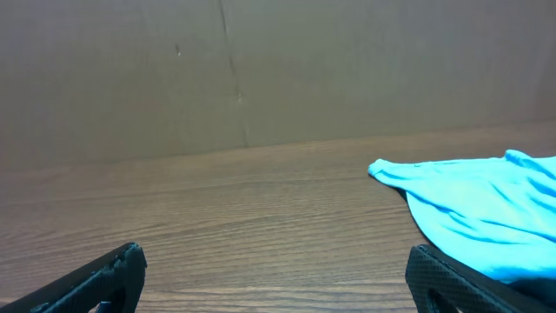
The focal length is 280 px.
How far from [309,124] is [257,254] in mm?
345

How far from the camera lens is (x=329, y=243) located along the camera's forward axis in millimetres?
351

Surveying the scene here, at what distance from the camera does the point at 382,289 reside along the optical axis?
282 millimetres

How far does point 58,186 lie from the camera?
591 millimetres

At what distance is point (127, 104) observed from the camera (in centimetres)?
60.8

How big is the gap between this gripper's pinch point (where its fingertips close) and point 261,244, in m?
0.280

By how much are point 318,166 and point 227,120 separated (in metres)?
0.229

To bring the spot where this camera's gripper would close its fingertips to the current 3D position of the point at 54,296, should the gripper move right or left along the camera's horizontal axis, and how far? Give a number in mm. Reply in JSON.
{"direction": "left", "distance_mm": 47}

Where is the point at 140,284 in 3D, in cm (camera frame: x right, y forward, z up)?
(-4.5, 9.2, -4.3)

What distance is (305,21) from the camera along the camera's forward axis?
0.527m

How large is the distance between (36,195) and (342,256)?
0.617 metres

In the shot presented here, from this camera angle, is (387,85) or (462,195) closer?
(462,195)

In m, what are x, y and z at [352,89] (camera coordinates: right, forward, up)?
(0.159, 0.582, 0.135)

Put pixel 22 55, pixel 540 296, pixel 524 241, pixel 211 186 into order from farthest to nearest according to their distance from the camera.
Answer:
pixel 22 55
pixel 211 186
pixel 524 241
pixel 540 296

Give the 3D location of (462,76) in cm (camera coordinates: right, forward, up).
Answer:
(37.7, 56.2, 16.0)

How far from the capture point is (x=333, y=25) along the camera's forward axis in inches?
20.83

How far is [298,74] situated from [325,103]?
8.4cm

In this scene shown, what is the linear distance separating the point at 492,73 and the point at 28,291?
832 millimetres

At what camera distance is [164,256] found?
0.365 meters

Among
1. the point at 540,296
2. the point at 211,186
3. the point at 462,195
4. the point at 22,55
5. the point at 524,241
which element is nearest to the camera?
the point at 540,296

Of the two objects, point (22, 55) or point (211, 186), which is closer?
point (211, 186)

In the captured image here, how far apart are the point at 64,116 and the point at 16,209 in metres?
0.216

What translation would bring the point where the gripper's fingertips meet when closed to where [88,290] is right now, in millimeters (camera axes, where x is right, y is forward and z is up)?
(-45, -27, 2)

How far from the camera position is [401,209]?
39.0 cm

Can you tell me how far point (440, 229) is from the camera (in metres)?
0.331

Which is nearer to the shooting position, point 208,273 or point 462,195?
point 208,273

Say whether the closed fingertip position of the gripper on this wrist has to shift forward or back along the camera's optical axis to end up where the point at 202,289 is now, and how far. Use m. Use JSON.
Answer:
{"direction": "forward", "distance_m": 0.215}
